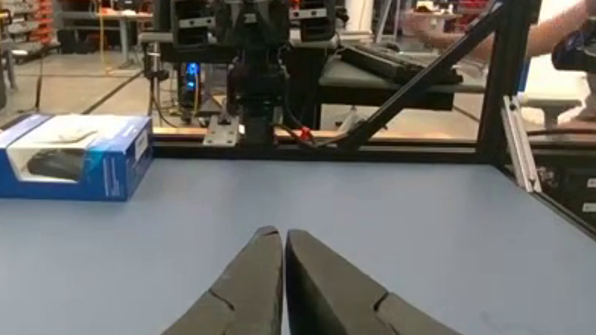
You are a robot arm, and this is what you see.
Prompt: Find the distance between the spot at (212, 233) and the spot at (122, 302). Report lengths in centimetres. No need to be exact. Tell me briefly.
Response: 13 centimetres

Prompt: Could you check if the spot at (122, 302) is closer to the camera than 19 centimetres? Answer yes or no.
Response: No

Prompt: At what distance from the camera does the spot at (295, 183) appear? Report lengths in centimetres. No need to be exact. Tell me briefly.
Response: That's 63 centimetres.

